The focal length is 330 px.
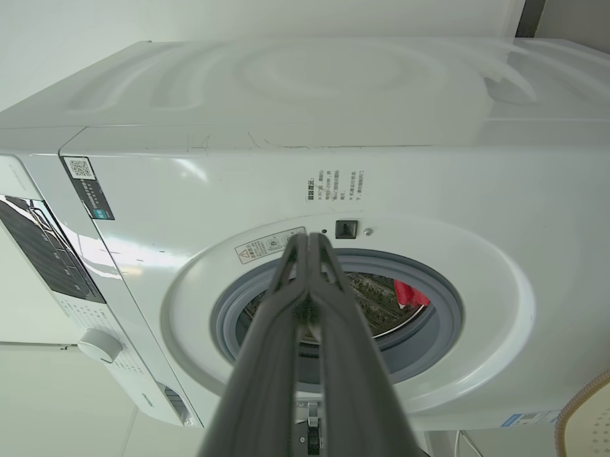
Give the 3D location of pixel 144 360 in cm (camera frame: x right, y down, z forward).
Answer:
(-24.0, 19.7, 48.5)

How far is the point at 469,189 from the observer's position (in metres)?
0.281

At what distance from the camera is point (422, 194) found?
0.284 metres

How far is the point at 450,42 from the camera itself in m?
0.632

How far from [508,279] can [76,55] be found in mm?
953

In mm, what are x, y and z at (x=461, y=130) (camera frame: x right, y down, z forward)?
(134, -84, 277)

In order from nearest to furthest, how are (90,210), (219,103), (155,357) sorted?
1. (90,210)
2. (219,103)
3. (155,357)

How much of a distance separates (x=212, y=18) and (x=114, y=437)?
140.4 cm

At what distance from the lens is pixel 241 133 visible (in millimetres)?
279

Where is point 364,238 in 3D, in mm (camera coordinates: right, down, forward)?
(62, 10, 345)

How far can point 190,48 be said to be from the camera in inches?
22.43

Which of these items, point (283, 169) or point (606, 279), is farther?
point (606, 279)

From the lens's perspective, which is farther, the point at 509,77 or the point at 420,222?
the point at 509,77

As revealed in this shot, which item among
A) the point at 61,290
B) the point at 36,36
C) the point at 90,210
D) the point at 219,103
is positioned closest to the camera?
the point at 90,210

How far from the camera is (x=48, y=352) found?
1435mm

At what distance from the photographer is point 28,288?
46.57 inches

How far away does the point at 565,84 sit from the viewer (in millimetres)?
395

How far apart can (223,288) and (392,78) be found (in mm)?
337

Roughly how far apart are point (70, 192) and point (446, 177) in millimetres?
328

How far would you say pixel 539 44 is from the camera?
0.626 m

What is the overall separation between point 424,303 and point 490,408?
253 mm

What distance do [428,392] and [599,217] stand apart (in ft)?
1.336

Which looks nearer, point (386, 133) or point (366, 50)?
point (386, 133)
